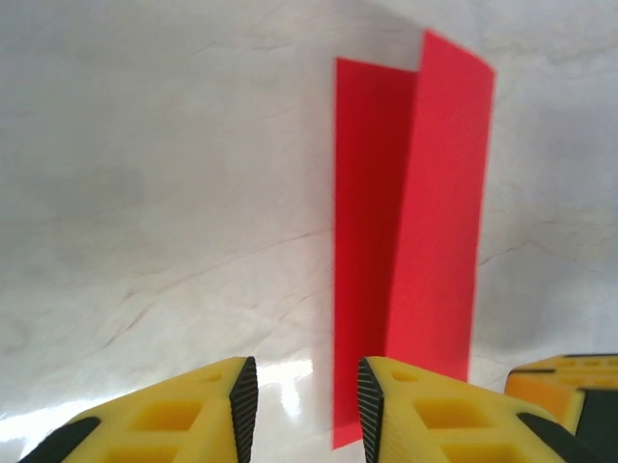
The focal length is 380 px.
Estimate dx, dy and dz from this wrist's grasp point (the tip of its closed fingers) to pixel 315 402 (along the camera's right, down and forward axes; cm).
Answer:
(0.5, 4.7, 8.9)

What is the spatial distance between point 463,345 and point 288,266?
130 mm

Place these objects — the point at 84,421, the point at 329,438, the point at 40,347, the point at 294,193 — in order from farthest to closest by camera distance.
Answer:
the point at 329,438 → the point at 294,193 → the point at 40,347 → the point at 84,421

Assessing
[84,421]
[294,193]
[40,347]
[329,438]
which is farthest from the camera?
[329,438]

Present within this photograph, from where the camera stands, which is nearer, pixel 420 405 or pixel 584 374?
pixel 420 405

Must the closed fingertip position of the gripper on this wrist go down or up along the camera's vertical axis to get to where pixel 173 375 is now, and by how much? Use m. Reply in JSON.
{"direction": "down", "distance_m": 0.021}

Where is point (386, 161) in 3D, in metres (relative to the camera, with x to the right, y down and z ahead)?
(0.041, -0.036, 0.189)

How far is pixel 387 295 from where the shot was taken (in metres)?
0.197

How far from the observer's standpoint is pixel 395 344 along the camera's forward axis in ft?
0.646

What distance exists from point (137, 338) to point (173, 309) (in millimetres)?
16

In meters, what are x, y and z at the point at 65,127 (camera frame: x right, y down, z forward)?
(-0.079, -0.035, 0.125)

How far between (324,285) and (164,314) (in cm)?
7.2

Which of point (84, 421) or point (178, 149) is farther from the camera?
point (178, 149)

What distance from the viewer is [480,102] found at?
21.6 cm

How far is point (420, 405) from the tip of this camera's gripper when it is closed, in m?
0.032

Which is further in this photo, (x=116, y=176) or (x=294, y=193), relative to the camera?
(x=294, y=193)

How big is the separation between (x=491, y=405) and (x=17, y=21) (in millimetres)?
163

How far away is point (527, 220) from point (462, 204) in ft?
0.222

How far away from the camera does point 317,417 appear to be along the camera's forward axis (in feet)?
0.602

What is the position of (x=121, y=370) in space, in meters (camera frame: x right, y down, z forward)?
(-0.068, 0.051, 0.140)

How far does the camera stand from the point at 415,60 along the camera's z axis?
0.629 feet

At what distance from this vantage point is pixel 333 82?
171 mm

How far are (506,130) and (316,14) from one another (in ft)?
0.457

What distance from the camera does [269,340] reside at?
0.550 feet

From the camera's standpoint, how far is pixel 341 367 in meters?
0.187

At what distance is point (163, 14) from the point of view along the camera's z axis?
0.445 feet

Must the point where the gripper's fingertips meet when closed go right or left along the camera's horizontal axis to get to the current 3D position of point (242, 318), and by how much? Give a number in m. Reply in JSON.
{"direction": "left", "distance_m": 0.027}
